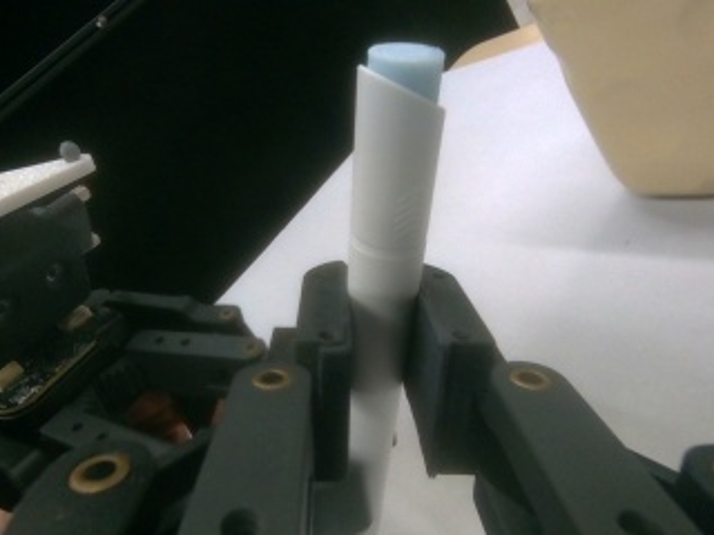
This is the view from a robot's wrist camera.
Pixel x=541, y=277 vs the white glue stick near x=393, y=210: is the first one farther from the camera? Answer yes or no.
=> Yes
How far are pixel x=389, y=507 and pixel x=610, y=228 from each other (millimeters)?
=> 165 millimeters
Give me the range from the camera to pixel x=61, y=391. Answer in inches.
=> 5.6 inches
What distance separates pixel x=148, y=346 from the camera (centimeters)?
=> 16.0 centimeters
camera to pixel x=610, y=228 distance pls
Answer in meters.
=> 0.239 meters
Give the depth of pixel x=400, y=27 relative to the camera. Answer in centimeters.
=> 140.2 centimeters
